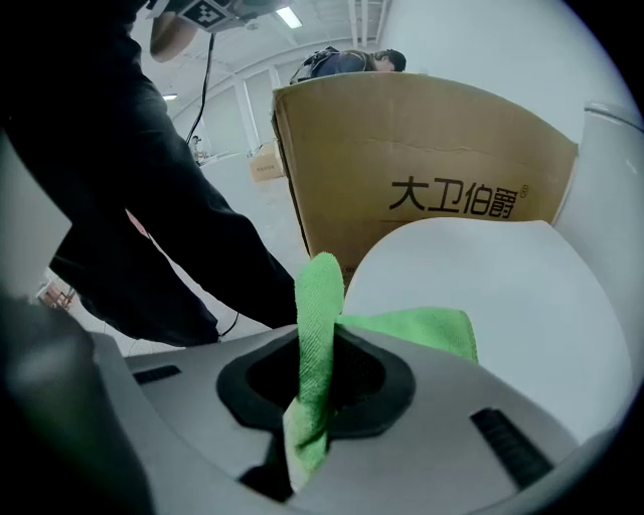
How far from the camera would you say the cloth at pixel (319,333) is? Tell me briefly.
Answer:
About 8.6 centimeters from the camera.
Estimate how far the point at (250,184) lies from the cloth at pixel (319,333) in the physical scene. Tell me briefly.
Answer:
Straight line: 206.6 centimeters.
how far away is the point at (424,174) from the point at (344,338)
Tell me briefly.
Answer:
My estimate is 33.2 centimeters.
Which one is closer up, the point at (267,210) or the point at (424,174)? Tell me briefly.
Answer:
It looks like the point at (424,174) is nearer.
Give me the depth of the point at (250,184). Tell me briefly.
Answer:
Its depth is about 171.3 centimeters.
depth of the point at (348,203)
Tell me briefly.
Answer:
The point at (348,203) sits about 33.2 centimeters away.
Depth of the point at (313,247) from the viewer? Tell me briefly.
Answer:
Maybe 44.8 centimeters.
Looking at this photo, is the point at (360,191) or the point at (344,338) farther from where the picture was taken? Tell me briefly.
Answer:
The point at (360,191) lies farther out.
